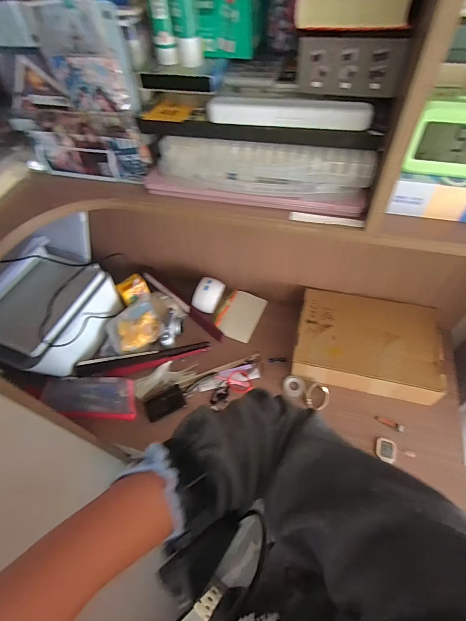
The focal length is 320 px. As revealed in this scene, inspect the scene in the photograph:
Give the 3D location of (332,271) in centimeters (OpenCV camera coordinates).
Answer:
(24.5, -9.6, 77.9)

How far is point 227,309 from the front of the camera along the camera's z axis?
2.962ft

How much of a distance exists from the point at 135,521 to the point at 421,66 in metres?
0.400

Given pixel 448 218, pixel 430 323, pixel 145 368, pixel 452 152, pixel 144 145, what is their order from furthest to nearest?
pixel 145 368 > pixel 430 323 > pixel 144 145 > pixel 448 218 > pixel 452 152

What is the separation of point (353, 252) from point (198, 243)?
1.336 feet

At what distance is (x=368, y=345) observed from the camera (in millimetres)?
742

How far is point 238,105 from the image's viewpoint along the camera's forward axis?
1.253ft

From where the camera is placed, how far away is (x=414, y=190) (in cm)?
37.5

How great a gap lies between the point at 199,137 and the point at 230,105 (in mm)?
53

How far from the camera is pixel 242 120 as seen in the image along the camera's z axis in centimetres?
38.8

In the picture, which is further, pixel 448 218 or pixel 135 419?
pixel 135 419

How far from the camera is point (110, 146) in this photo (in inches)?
18.04

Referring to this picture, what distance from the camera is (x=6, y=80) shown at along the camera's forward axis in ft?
1.504

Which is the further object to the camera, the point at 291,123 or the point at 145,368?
the point at 145,368

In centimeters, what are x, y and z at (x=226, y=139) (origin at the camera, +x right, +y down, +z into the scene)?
(-0.8, -21.4, 40.4)

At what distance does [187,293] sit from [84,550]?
795mm

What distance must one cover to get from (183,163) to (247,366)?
1.682ft

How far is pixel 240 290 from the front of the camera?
0.936m

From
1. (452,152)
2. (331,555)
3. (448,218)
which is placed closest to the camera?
(331,555)

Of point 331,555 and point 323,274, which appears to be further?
point 323,274

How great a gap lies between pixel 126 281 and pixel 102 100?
1.616ft

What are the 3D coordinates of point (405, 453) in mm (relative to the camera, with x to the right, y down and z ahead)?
(365, 304, 662)

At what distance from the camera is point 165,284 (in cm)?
94.7
